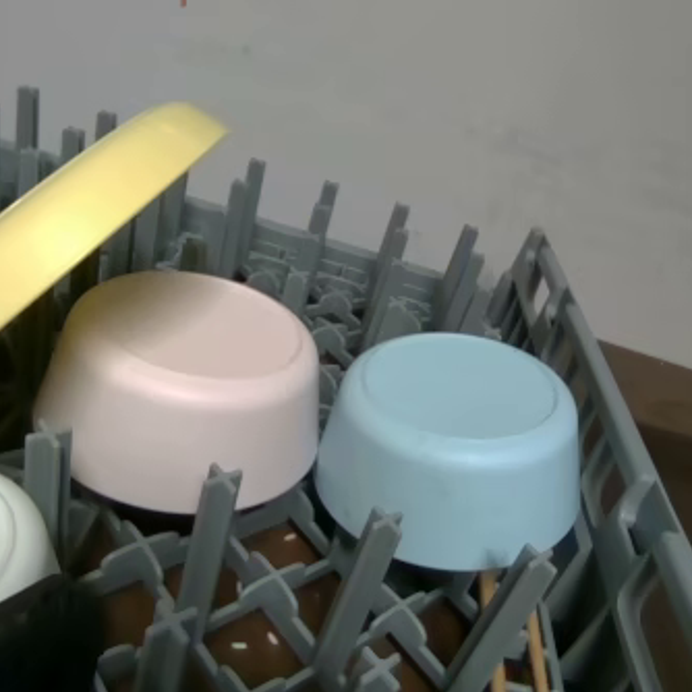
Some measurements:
the light-blue bowl width (real) ... 102 mm
farthest of the light-blue bowl and the pale-yellow plate ... the light-blue bowl
line length the light-blue bowl at <452, 427> to the pale-yellow plate at <1, 270> ... 154 mm
